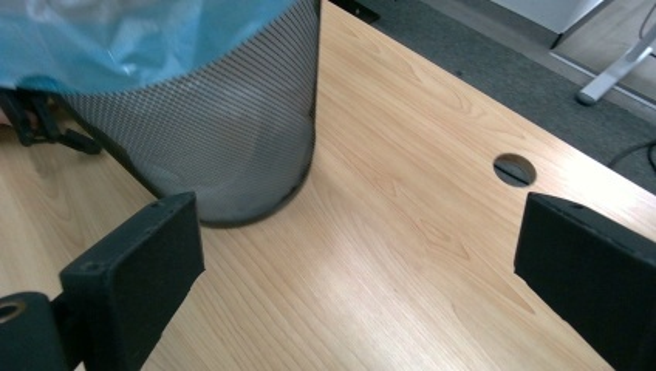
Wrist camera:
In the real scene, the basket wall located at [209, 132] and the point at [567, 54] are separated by 174.3 centimetres, point to point.
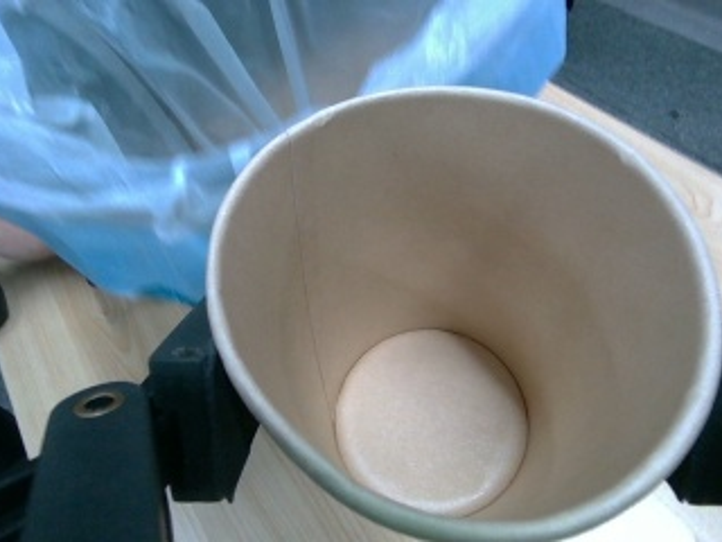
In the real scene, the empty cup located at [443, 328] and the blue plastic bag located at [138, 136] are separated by 23.3 centimetres, point to point.
